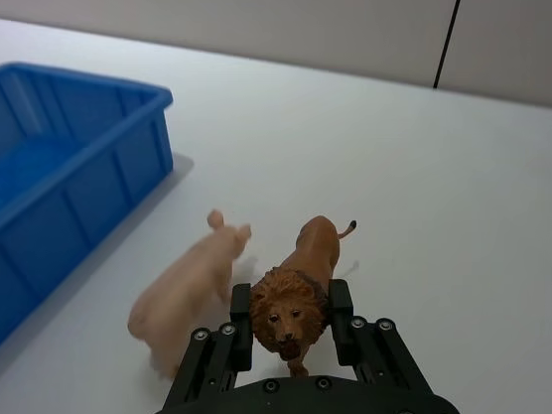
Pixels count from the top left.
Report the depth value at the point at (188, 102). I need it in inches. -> 17.4 inches
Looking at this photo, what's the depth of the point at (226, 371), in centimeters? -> 13.1 centimeters
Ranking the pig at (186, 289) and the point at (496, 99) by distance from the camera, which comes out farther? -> the point at (496, 99)
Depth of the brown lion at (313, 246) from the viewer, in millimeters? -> 182 millimeters
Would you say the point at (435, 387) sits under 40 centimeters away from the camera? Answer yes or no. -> yes
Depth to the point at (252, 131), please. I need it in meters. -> 0.396 meters
